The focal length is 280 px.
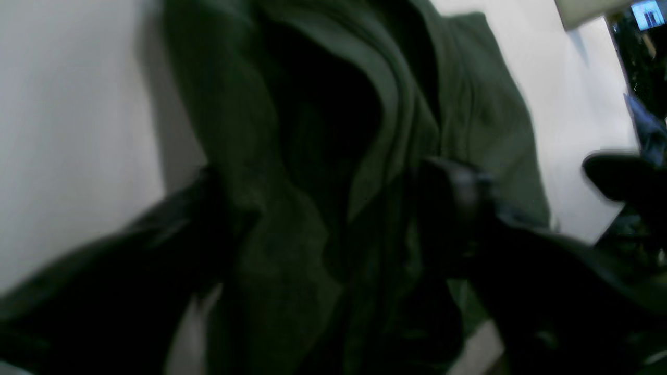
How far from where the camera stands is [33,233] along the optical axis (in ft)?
0.25

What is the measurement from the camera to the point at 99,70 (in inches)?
3.65

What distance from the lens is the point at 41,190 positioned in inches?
3.13

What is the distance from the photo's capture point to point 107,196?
8.8 centimetres

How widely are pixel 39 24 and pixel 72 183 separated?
50 millimetres

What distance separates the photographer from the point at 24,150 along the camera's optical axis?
0.259 ft

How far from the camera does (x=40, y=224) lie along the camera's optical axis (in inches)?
3.06

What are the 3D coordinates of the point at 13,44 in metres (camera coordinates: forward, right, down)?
(0.080, -0.096, -0.043)

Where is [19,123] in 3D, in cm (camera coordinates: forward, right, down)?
(7.9, -9.2, -1.9)

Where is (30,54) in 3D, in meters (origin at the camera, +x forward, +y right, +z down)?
(0.082, -0.092, -0.041)

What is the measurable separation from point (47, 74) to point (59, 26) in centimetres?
1.7

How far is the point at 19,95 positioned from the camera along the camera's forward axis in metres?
0.08

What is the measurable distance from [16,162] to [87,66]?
0.04 meters

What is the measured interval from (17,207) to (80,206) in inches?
0.53

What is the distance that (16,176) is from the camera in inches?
3.03

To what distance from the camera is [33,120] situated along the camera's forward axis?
0.266 feet

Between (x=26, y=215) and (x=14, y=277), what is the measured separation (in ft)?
0.05
